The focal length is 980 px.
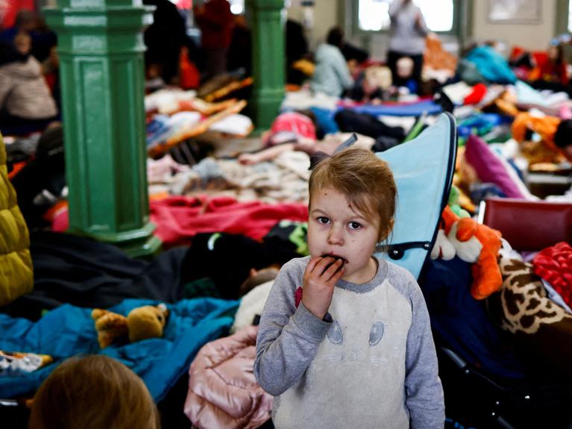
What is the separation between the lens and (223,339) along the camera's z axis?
106 inches

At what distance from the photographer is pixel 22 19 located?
8146 mm

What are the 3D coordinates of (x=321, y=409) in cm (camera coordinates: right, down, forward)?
(6, 31, 155)

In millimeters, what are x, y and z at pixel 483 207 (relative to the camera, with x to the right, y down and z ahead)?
(621, -21, 3042)

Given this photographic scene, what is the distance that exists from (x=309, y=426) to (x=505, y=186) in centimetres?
278

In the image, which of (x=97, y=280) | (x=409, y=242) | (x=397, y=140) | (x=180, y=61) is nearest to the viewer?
(x=409, y=242)

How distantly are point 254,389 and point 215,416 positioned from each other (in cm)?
12

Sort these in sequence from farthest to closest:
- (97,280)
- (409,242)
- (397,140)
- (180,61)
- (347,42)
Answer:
1. (347,42)
2. (180,61)
3. (397,140)
4. (97,280)
5. (409,242)

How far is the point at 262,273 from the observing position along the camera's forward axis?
3081 mm

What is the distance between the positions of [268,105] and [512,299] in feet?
18.5

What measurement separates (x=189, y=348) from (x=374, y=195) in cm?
134

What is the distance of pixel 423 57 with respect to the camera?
10195 mm

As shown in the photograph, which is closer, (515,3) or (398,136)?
(398,136)

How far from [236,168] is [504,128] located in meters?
2.73

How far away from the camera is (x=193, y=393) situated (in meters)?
2.50

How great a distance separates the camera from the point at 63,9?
382 centimetres

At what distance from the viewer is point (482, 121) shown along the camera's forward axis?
7.35 meters

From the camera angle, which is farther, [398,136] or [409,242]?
[398,136]

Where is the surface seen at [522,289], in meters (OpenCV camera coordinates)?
(0.57, 0.18, 2.34)

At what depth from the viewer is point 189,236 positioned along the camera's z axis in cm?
427

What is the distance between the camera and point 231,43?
33.4 ft

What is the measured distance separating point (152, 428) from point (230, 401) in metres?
0.98
